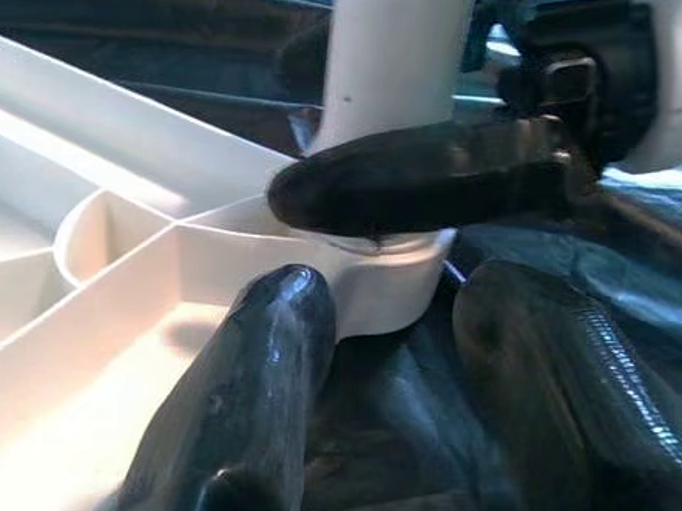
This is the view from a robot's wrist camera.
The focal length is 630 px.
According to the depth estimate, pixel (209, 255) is 19 centimetres from the camera.
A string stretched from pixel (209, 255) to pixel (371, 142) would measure 6 centimetres.
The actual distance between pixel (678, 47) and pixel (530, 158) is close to 5 centimetres.
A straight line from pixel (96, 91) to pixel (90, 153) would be 3 centimetres long.
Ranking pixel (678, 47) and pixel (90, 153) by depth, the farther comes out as pixel (90, 153).
